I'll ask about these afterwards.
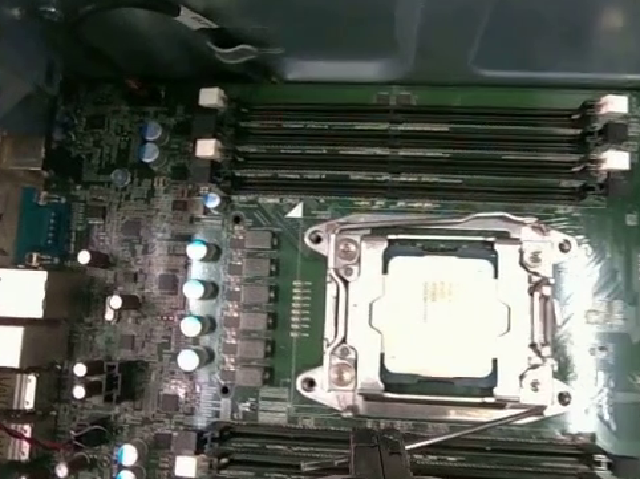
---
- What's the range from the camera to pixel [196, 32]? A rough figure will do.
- ~7 in
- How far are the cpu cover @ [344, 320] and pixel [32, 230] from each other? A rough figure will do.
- ~5 in
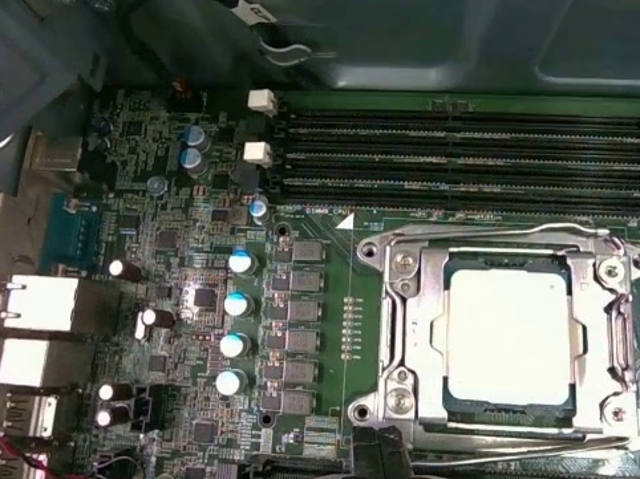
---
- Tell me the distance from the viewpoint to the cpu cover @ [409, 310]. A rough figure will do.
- ~7 in
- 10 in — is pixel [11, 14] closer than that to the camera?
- yes
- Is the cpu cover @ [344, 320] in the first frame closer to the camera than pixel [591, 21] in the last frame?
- no
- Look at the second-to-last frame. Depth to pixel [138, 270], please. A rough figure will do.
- ~8 in
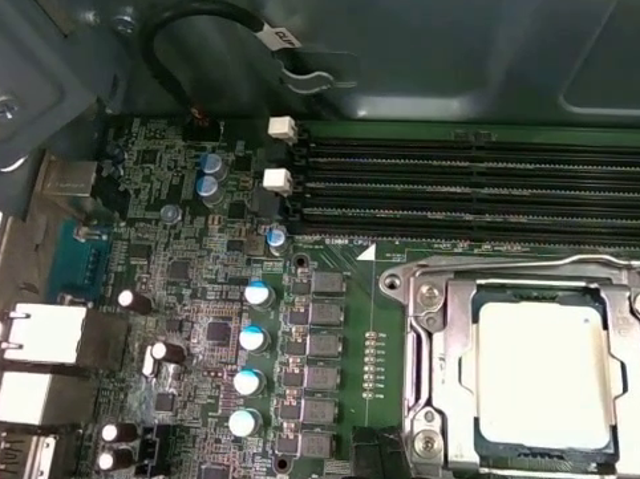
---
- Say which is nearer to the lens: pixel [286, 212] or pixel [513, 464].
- pixel [513, 464]
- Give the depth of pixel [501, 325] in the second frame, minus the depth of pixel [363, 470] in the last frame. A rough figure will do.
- 2 in
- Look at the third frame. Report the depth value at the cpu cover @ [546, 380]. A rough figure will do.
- ~6 in
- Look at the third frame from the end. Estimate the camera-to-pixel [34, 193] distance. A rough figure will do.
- ~8 in
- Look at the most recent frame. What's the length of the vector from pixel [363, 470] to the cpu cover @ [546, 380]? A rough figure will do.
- ~3 in
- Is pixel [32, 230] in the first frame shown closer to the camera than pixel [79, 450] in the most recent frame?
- no
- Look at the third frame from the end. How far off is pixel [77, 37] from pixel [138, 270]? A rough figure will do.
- ~3 in
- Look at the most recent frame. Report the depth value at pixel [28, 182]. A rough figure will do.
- ~7 in
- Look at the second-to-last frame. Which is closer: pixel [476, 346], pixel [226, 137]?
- pixel [476, 346]
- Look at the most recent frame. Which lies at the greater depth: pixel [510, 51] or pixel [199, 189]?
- pixel [199, 189]
